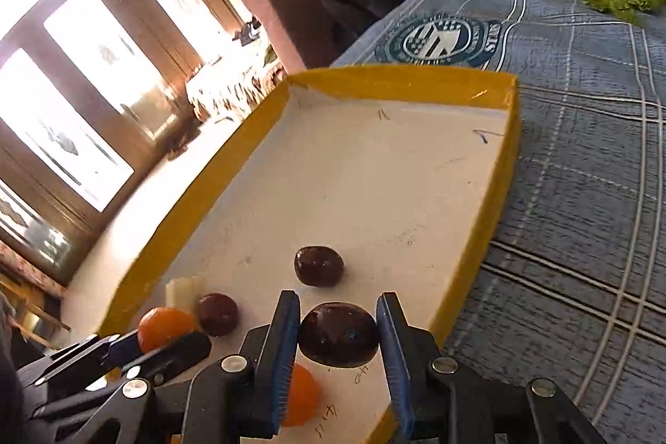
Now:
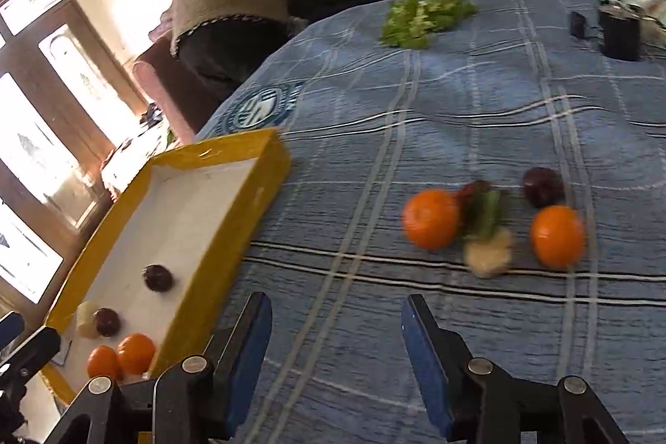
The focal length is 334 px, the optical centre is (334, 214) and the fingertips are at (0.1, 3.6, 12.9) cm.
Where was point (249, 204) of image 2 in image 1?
[503, 184]
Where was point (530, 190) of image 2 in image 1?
out of view
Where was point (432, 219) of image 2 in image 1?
out of view
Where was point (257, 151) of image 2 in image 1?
[491, 100]
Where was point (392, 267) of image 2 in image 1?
out of view
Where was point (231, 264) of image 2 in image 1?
[474, 274]
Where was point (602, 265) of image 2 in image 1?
out of view
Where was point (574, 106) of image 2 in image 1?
out of view
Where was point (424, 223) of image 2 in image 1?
out of view
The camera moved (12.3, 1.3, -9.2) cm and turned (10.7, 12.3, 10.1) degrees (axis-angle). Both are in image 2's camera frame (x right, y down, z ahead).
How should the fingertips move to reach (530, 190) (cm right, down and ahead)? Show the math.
Same point in image 1: out of view, so can't triangulate
Depth ≈ 18.4 cm
Right of the camera ≈ 12.3 cm
Down from the camera ≈ -1.5 cm
From the fingertips = (right, down, depth) - fingertips = (12.3, -1.5, 18.4) - (0.1, 3.6, 12.9) = (12.2, -5.1, 5.5) cm
Between the fingers? no
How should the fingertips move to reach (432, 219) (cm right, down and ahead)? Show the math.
Same point in image 1: out of view, so can't triangulate
Depth ≈ 18.6 cm
Right of the camera = (x - centre x) · depth / focal length = (432 - 334) · 18.6 / 334 = 5.5 cm
Down from the camera = (y - centre y) · depth / focal length = (219 - 214) · 18.6 / 334 = 0.3 cm
From the fingertips = (right, down, depth) - fingertips = (5.5, 0.3, 18.6) - (0.1, 3.6, 12.9) = (5.4, -3.3, 5.7) cm
Between the fingers? no
